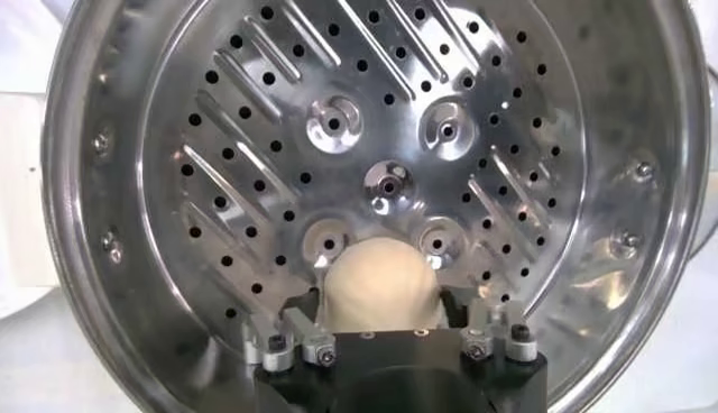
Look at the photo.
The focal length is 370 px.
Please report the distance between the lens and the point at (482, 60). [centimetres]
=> 22.8
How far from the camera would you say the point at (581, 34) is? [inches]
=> 8.6
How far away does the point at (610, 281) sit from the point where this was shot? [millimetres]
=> 226
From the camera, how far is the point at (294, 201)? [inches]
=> 8.8
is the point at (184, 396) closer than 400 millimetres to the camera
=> Yes.
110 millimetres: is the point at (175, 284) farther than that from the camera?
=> Yes.
